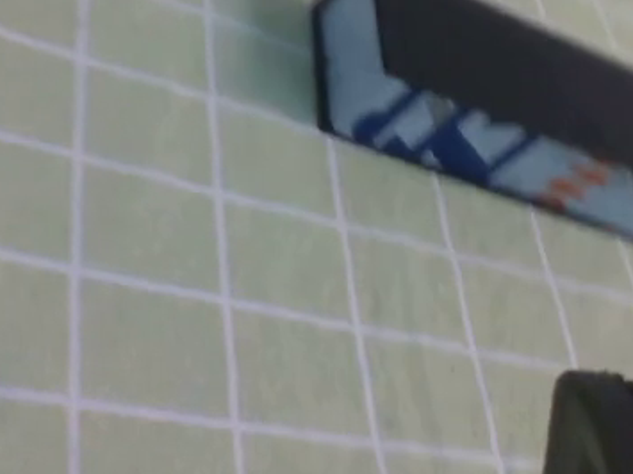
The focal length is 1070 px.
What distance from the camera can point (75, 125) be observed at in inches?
13.96

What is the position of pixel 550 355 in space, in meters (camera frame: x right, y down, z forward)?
(0.089, 0.045, 0.422)

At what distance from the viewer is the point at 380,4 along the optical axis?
396 millimetres

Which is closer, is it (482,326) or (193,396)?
(193,396)

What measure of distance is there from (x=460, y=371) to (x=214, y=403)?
0.350 ft

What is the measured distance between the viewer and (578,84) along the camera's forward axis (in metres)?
0.45

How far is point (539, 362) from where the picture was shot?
0.42 m

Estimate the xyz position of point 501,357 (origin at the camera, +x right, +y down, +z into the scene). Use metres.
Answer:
(0.068, 0.045, 0.407)

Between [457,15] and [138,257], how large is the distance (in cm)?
16.6

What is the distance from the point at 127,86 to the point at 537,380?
0.611ft

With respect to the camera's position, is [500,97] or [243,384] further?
[500,97]

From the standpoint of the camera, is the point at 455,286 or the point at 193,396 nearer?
the point at 193,396

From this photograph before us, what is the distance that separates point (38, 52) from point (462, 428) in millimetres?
195

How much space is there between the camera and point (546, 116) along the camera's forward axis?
1.373 ft

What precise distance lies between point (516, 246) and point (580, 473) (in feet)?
1.19

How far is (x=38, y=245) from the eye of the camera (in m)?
0.32

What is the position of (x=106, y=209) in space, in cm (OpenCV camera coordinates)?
(-6.8, -0.9, 34.2)

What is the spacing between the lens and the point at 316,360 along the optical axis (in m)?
0.35

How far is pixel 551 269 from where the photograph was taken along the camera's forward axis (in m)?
0.45

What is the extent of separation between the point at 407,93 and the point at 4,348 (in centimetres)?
17.1

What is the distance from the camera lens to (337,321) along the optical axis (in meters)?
0.37
